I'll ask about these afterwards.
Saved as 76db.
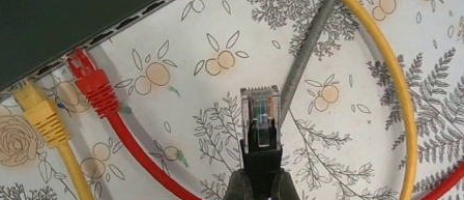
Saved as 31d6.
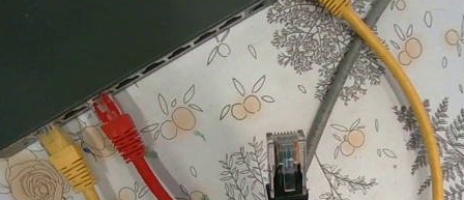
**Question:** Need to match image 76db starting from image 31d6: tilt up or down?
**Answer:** down

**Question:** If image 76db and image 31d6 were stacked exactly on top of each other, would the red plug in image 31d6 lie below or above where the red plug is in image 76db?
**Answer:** below

